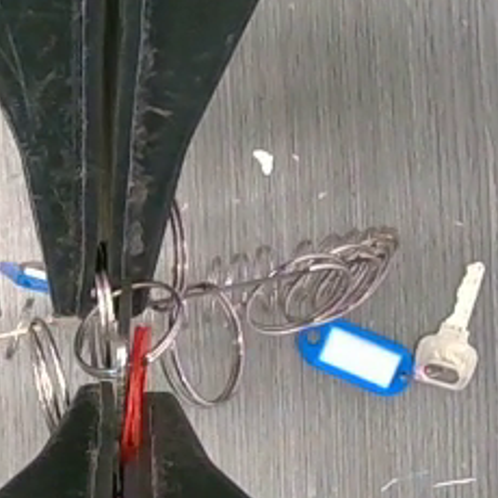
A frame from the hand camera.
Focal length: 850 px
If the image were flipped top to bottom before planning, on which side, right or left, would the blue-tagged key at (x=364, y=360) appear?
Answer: Right
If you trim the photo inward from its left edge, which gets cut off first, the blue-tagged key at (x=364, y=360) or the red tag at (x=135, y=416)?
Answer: The red tag
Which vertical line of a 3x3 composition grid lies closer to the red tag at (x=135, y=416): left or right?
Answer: Left
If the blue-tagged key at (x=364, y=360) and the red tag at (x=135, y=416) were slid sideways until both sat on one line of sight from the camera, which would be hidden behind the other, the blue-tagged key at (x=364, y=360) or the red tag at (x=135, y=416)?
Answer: The blue-tagged key
